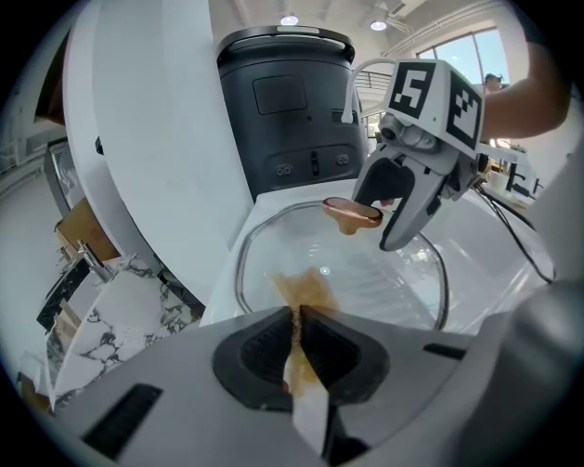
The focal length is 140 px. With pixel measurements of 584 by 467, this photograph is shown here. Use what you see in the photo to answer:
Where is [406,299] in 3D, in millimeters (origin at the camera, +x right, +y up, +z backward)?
(155, -90, -147)

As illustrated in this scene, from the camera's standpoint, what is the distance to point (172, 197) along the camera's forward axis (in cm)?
19.7

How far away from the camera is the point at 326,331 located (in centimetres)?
7.0

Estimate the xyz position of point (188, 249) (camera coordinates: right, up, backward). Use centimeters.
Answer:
(-22.6, -3.4, -26.3)

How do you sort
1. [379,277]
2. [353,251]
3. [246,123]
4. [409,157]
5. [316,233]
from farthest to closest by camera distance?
[246,123] > [316,233] > [353,251] > [379,277] > [409,157]

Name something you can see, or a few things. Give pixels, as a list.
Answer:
- dark appliance (292, 98)

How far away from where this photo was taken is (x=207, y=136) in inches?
8.62

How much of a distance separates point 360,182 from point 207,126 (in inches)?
12.17

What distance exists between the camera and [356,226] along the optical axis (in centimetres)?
15.0

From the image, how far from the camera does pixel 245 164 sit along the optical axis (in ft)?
1.470

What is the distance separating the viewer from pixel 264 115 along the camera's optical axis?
0.365m

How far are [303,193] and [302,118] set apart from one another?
0.890 ft

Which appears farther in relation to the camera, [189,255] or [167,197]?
[189,255]

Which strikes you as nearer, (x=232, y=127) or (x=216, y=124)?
(x=216, y=124)

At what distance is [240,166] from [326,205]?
1.101ft

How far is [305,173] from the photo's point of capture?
0.488 meters

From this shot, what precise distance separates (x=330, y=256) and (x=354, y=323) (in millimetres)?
182

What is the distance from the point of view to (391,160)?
0.452ft
